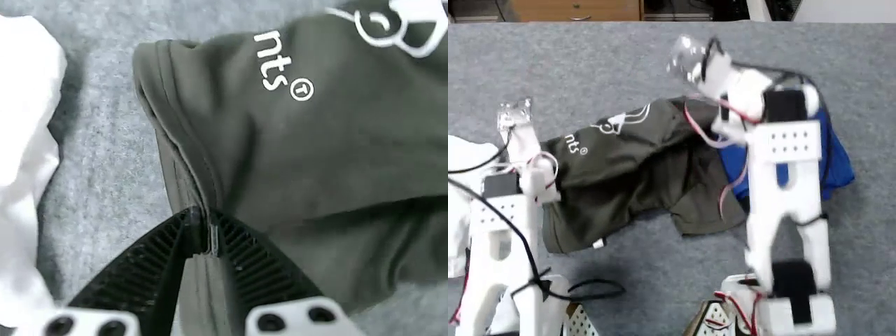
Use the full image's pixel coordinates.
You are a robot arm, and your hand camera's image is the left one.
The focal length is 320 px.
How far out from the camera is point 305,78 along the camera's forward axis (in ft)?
0.56

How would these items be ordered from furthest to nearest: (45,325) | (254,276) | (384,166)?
(384,166) → (254,276) → (45,325)

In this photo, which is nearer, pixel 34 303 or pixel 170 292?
pixel 170 292

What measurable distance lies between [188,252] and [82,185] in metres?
0.11

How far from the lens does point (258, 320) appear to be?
73 millimetres

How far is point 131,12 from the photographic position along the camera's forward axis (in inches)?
7.82

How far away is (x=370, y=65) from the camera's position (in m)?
0.17

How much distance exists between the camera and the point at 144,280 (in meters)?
0.09

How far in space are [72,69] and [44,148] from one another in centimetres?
5.3

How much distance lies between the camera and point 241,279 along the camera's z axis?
0.300 ft

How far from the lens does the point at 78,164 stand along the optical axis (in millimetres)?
203

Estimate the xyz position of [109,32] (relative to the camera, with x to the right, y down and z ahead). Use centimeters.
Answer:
(-6.7, -8.2, 20.0)

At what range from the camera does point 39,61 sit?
0.625 feet

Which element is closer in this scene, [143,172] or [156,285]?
[156,285]

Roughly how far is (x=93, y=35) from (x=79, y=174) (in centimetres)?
8.7

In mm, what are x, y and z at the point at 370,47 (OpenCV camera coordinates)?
(83, -63, 173)

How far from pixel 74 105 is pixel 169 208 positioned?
0.09m

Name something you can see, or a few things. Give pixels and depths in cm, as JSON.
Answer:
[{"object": "white shirt", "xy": [25, 141], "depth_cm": 18.9}]
